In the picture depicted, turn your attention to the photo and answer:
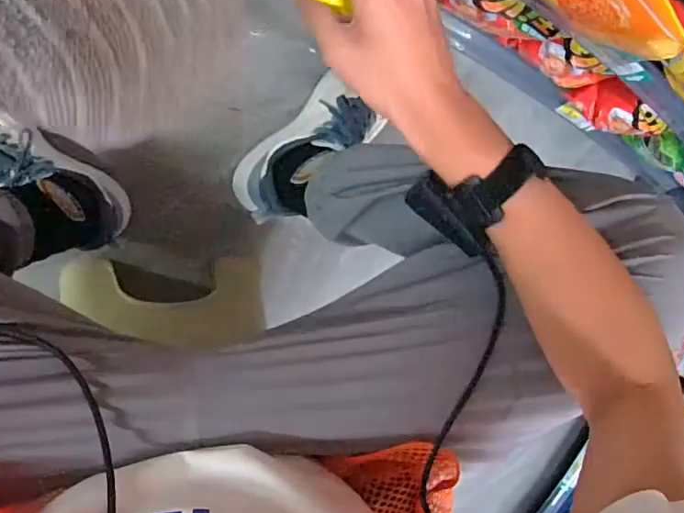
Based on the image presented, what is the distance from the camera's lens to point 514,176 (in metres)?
0.370

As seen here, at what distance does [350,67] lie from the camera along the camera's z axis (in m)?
0.360

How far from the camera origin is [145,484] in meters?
0.308

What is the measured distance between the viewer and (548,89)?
31.18 inches
